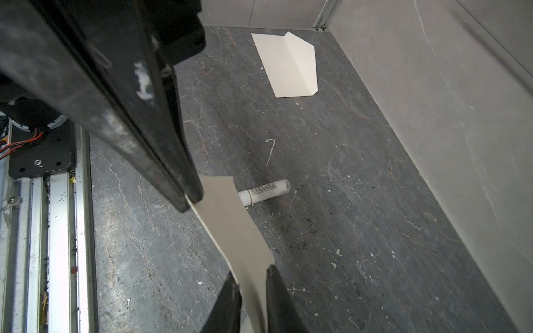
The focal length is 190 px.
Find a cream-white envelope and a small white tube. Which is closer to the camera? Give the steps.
Cream-white envelope: pixel (288, 66), depth ≈ 51.9 cm
Small white tube: pixel (265, 191), depth ≈ 33.1 cm
Compare the depths: 33.1 < 51.9
Closer to the camera: small white tube
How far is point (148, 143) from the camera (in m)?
0.074
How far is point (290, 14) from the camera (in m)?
0.639
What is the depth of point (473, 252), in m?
0.441
